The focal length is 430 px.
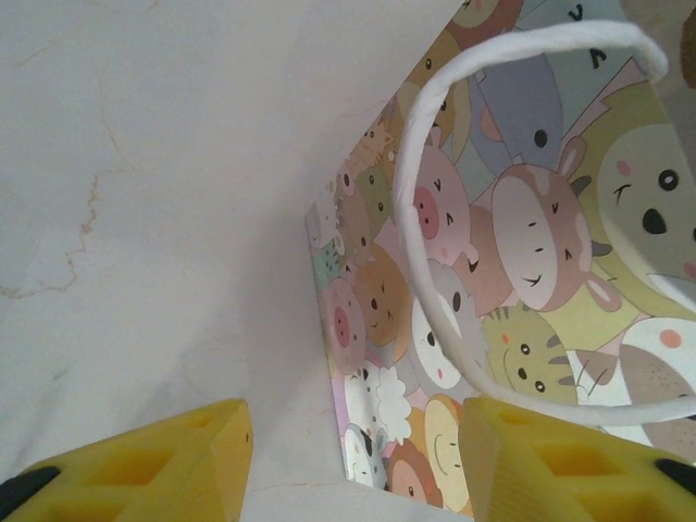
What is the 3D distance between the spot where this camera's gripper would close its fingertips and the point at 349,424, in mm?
233

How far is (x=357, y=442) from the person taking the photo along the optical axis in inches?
11.88

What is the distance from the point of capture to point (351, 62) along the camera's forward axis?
431mm

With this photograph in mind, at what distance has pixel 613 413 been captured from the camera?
0.128m

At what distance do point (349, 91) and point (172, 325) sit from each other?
274 millimetres

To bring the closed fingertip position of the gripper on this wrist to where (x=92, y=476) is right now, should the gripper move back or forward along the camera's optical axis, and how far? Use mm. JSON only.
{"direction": "back", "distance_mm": 31}

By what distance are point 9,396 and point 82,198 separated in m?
0.131

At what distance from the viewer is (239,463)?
0.086 meters

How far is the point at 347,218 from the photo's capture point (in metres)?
0.293

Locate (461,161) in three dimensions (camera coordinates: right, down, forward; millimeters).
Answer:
(49, -43, 186)

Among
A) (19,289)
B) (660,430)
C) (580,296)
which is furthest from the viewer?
(19,289)

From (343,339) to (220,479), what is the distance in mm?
239

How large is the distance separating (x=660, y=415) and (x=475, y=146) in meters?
0.113

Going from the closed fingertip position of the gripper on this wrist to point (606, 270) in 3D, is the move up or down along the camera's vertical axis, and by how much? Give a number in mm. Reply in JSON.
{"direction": "up", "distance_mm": 32}

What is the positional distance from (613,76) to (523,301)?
0.080m

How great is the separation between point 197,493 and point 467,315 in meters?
0.149

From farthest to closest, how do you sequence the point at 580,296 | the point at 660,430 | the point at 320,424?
1. the point at 320,424
2. the point at 580,296
3. the point at 660,430

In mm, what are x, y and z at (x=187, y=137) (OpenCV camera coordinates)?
(-128, -98, 338)

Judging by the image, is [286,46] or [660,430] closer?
[660,430]

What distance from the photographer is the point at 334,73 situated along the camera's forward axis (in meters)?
0.418

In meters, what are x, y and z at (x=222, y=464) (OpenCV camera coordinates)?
(-0.022, 0.036, 0.076)

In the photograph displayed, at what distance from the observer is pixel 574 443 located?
0.070 m

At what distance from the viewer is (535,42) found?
0.092 metres

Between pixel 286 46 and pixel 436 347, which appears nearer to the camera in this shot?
pixel 436 347

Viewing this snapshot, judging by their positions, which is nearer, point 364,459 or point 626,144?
point 626,144

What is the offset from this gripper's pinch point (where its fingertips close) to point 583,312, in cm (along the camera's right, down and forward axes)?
(7.5, -1.8, 4.4)

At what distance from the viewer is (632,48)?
0.374 feet
